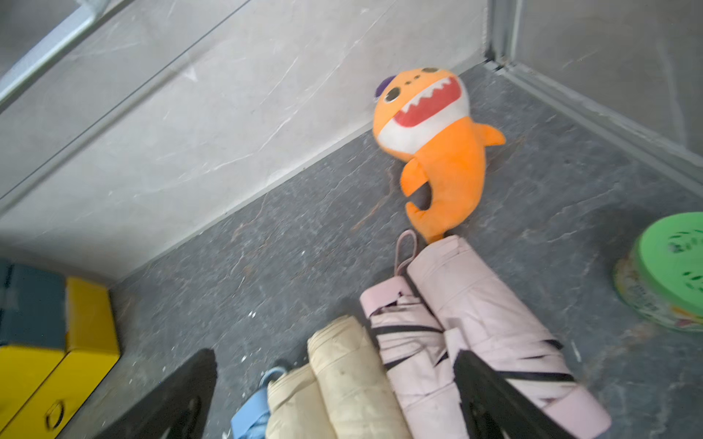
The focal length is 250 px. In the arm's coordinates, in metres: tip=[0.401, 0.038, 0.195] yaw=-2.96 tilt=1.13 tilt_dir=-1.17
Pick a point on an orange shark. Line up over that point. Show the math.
Orange shark: at (426, 130)
Where the gripper would land: (417, 387)
Error right in the picture ≈ 0.055 m
Error up in the picture ≈ 0.235 m
Picture right, in the arm's axes = (cos(yaw), sin(yaw)) = (cos(-2.96), sin(-2.96)) = (-0.984, -0.181)
Picture up, in the arm's axes = (-sin(yaw), cos(yaw)) = (0.181, -0.984)
Move = error right * picture right + error up * picture up = 0.055 * (-0.984, -0.181) + 0.235 * (0.181, -0.984) = (-0.012, -0.241) m
New position = tip + move = (0.401, 0.038) + (-0.012, -0.241) = (0.389, -0.203) m
Length of the move = sqrt((-0.012)^2 + (-0.241)^2) = 0.241 m
Lined up to begin with (within 0.02 m)? 0.241 >= 0.02, so no
